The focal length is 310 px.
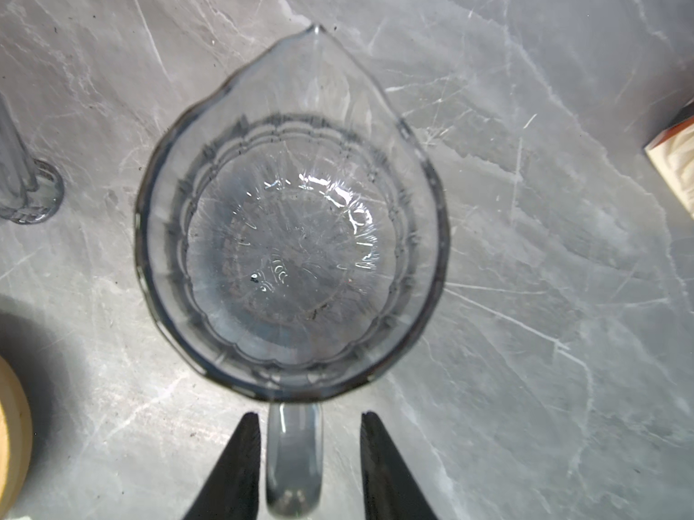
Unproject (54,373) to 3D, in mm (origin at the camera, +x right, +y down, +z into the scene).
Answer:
(-148, 54, 141)

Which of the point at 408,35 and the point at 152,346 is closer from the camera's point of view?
the point at 152,346

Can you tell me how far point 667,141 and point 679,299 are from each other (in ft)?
0.295

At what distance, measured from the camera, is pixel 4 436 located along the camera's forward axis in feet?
0.377

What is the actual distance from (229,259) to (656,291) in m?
0.256

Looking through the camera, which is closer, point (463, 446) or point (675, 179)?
point (463, 446)

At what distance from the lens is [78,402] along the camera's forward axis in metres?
0.143

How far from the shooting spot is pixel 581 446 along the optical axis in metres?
0.195

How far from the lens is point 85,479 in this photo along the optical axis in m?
0.143

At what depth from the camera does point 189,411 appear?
0.153m

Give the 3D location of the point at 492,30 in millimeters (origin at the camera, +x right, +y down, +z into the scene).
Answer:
(87, -132, 195)

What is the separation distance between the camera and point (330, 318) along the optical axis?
0.555ft

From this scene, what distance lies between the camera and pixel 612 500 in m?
0.198

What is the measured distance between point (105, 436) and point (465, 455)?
191 mm

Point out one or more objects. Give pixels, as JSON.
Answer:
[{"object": "clear glass pitcher", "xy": [291, 234]}]

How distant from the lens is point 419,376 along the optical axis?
0.178m

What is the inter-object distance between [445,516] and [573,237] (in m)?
0.167

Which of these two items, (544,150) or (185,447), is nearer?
(185,447)
